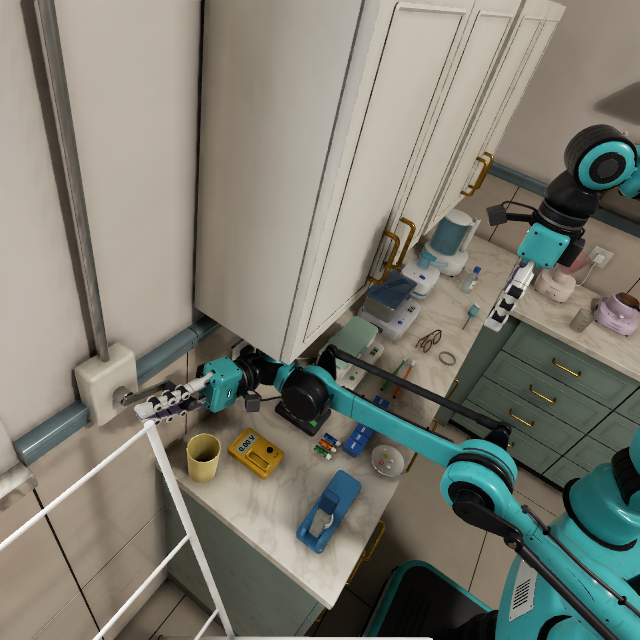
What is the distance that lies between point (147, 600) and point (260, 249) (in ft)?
4.87

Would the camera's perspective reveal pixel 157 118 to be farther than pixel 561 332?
No

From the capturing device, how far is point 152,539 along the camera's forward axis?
1244 millimetres

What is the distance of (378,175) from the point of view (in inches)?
25.21

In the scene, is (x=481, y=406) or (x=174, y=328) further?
(x=481, y=406)

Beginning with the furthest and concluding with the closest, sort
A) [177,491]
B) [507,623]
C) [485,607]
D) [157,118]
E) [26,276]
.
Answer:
[485,607] → [507,623] → [177,491] → [157,118] → [26,276]

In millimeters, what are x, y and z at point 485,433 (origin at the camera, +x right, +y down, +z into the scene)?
(849, 583, 2212)

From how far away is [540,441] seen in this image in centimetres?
205.9

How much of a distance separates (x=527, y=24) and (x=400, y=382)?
2.821 ft

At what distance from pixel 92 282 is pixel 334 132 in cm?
34.7

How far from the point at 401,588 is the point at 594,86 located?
2.04m

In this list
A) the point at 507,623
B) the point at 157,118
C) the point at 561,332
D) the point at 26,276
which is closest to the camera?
the point at 26,276

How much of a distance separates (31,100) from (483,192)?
2069mm

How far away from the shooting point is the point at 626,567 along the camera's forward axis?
3.029ft

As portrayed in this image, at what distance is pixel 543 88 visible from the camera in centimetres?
180.0

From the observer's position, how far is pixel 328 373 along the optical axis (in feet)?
2.68

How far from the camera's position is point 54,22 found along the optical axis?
0.36 metres

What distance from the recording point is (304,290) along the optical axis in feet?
2.09

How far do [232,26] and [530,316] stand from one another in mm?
1652

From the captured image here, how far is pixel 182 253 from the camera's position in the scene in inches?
27.79

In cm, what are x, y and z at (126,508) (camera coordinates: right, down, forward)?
(-44.9, 43.7, 99.9)

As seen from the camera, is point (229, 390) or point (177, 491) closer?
point (177, 491)

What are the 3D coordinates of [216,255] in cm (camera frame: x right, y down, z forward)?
(-16.8, -10.5, 70.1)
